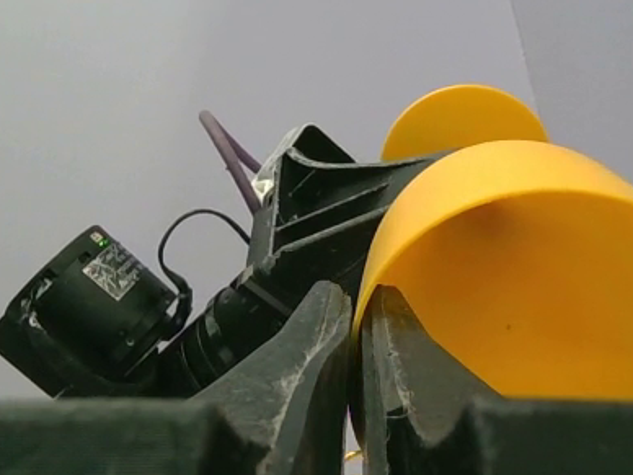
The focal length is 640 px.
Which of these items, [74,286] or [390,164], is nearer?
[390,164]

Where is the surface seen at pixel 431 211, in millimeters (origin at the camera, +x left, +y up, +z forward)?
(-23, 5, 124)

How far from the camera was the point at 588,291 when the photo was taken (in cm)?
15.7

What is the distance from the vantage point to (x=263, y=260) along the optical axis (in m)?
0.238

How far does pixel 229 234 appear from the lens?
72.5 centimetres

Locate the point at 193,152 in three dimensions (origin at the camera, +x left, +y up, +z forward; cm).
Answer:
(13.1, 9.1, 69.9)

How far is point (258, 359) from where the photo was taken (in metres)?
0.097

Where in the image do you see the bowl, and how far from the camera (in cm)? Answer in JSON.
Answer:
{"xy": [583, 266], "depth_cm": 15.7}

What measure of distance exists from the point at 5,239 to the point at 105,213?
0.094 meters

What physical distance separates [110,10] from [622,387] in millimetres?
632

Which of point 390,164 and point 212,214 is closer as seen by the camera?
point 390,164

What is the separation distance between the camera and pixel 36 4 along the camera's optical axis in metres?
0.626

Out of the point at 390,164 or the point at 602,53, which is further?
the point at 602,53

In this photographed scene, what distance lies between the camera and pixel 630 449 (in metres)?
0.031

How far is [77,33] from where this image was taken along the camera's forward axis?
2.107 feet

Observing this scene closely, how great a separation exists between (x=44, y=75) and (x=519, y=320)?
594 mm

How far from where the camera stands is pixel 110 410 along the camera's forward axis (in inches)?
1.35

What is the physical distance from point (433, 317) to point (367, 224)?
5.8cm
